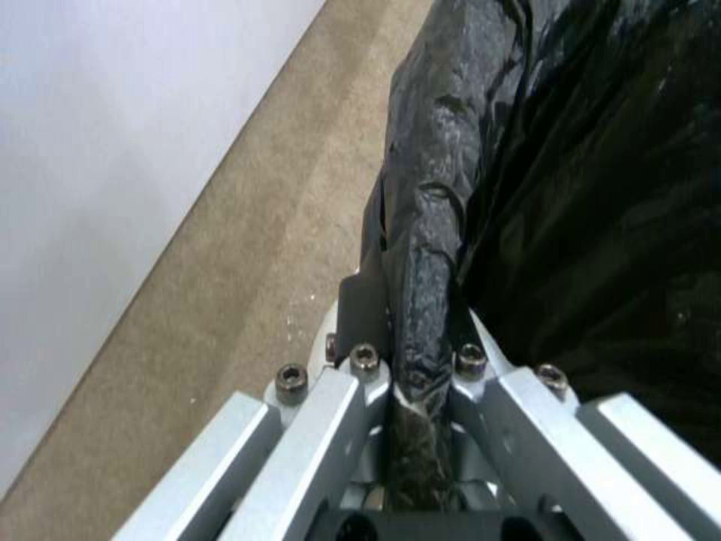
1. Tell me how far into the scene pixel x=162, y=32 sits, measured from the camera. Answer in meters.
0.368m
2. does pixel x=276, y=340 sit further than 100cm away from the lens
no
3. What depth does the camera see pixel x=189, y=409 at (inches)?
17.7in
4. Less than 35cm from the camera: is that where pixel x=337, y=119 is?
no
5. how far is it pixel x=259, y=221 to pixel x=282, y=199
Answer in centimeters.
5.3cm
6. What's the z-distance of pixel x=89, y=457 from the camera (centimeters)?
40.5cm
